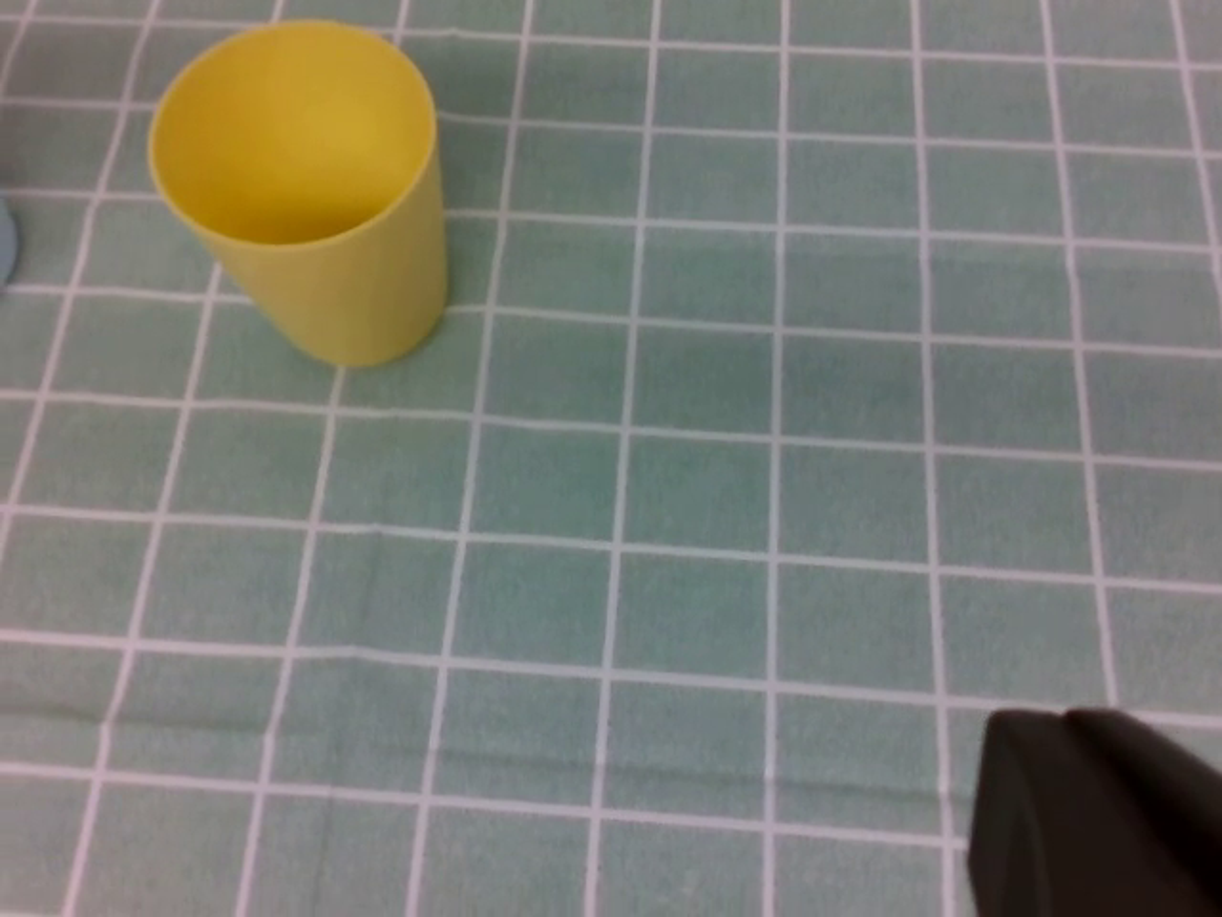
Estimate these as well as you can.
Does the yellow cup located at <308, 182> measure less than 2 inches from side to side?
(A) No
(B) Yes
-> (A)
